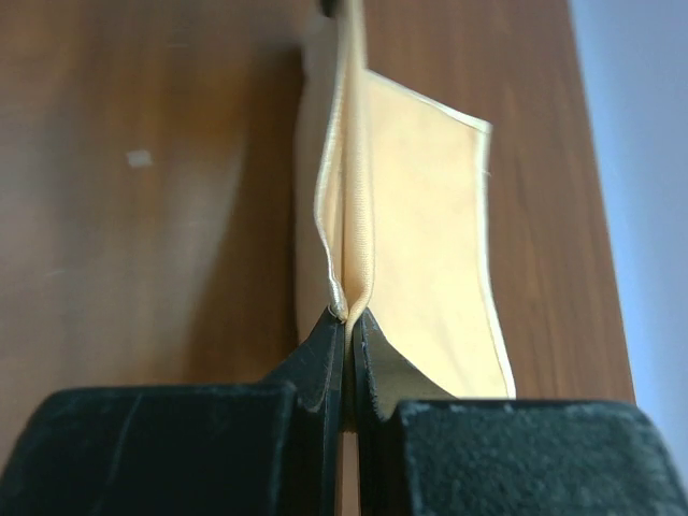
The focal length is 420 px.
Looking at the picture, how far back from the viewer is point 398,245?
29.3cm

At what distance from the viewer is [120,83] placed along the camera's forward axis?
0.715ft

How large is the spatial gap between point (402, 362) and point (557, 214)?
385mm

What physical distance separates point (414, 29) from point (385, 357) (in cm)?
35.3

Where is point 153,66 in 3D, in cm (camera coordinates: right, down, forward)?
(-10.9, -10.9, 23.0)

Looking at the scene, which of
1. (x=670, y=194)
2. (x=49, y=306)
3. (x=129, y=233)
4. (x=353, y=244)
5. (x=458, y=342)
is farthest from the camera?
(x=670, y=194)

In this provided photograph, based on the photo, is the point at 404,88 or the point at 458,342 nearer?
the point at 458,342

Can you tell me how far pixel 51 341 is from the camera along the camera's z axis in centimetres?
17.8

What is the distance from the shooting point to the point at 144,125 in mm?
220

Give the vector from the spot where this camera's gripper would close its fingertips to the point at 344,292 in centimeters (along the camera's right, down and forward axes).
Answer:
(-0.1, -0.9, -1.1)

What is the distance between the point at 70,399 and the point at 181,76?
0.247 meters

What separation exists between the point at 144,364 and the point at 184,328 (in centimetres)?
2.4

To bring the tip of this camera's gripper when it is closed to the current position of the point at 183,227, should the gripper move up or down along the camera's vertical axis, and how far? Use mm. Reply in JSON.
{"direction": "up", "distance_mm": 37}

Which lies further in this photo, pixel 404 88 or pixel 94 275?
pixel 404 88

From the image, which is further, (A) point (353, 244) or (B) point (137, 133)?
(B) point (137, 133)

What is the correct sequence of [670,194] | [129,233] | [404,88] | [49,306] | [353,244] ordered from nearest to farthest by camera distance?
[353,244], [49,306], [129,233], [404,88], [670,194]

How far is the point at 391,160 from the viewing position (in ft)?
1.015

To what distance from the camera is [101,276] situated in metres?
0.194

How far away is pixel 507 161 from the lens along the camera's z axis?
395 mm

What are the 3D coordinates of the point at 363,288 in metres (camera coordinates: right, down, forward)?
(0.004, 0.008, 0.140)

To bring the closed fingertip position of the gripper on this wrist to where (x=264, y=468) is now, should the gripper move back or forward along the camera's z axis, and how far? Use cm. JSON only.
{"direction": "back", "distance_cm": 11.6}

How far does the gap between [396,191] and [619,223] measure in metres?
0.312

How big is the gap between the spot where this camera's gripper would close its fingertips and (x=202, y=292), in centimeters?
10.2

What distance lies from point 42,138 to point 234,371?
0.467 feet

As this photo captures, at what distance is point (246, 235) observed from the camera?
238 millimetres

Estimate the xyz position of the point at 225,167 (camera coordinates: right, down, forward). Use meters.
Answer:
(-0.072, -0.055, 0.240)

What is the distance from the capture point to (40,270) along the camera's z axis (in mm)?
181
